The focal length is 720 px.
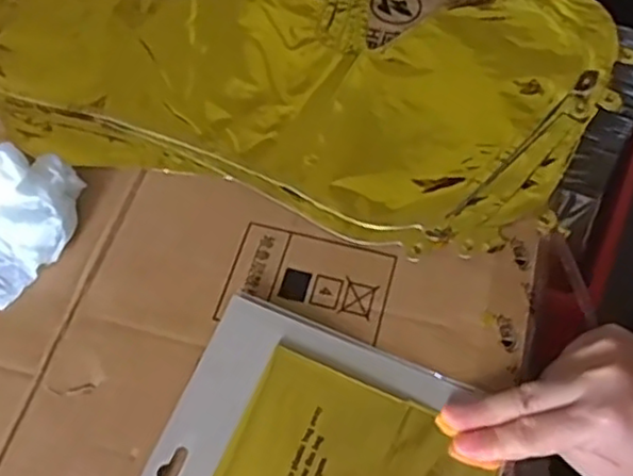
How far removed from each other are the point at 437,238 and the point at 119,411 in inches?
7.85

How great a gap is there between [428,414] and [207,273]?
147 millimetres

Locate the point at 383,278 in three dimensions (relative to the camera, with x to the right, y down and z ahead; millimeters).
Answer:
(39, 23, 413)

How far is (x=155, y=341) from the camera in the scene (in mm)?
397

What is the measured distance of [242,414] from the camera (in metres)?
0.369

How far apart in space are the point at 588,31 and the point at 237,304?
1.062ft

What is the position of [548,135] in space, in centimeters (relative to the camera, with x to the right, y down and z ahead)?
(15.2, -6.7, 46.2)

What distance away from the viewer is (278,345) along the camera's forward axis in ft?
1.255

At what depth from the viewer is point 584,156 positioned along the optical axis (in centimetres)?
76.9

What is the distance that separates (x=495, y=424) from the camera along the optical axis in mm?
360

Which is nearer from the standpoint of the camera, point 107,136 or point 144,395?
point 144,395

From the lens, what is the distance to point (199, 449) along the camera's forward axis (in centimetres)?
36.2

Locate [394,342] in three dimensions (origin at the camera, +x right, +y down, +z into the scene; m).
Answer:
(0.043, 0.058, 0.395)

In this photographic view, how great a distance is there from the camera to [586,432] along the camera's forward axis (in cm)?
33.5

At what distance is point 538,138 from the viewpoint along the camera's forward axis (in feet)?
1.510

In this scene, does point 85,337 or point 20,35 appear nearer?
point 85,337

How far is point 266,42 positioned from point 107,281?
8.37 inches

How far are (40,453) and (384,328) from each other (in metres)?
0.186

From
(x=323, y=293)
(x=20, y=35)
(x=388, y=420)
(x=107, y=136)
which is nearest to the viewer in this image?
(x=388, y=420)

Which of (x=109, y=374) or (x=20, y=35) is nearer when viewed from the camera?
(x=109, y=374)

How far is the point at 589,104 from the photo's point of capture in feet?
1.554

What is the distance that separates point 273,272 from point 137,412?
0.345 feet

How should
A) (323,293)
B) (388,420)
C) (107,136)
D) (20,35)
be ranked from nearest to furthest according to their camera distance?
1. (388,420)
2. (323,293)
3. (107,136)
4. (20,35)
